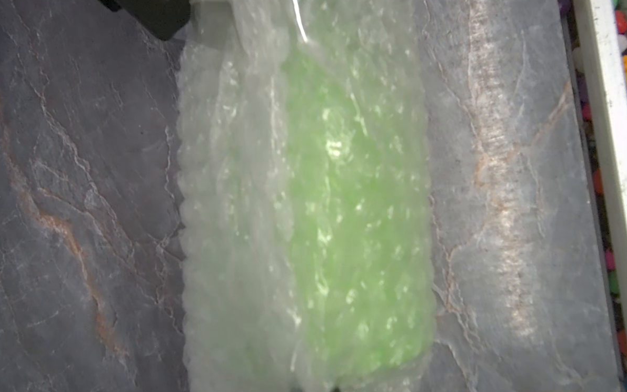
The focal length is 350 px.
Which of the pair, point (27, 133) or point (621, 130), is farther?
point (27, 133)

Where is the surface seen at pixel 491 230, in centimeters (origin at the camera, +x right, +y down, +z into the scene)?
(8.0, 1.5, 16.2)

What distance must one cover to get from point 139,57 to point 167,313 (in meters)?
0.127

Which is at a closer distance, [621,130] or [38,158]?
[621,130]

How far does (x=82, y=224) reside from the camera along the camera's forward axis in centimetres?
18.9

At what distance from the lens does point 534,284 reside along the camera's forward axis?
6.26 inches

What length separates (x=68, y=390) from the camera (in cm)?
18.9

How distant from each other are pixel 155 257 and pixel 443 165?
0.493 ft

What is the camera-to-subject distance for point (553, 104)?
15.9cm

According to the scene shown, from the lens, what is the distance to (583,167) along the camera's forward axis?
158 millimetres

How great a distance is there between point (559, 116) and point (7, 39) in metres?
0.287

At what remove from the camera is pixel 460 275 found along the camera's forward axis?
163mm

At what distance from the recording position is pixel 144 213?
184 millimetres

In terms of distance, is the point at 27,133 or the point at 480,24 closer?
the point at 480,24

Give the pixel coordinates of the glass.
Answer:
[354, 222]

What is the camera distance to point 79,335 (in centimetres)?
18.9

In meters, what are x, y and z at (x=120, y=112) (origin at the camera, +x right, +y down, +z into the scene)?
(-0.103, -0.041, 0.187)

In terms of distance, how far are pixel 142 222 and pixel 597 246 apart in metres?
0.216
